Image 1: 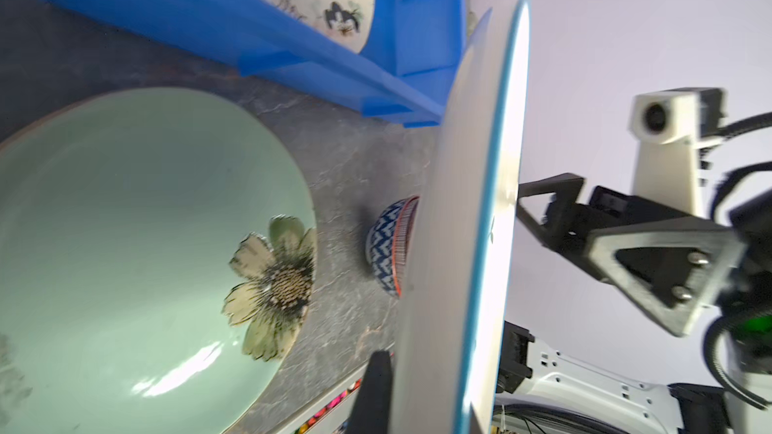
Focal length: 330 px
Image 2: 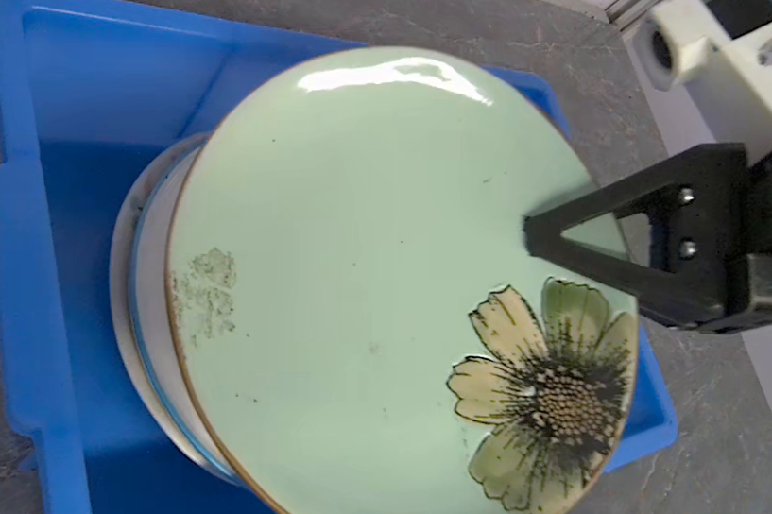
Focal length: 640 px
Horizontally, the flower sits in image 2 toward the right.
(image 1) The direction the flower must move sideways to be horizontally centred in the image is right.
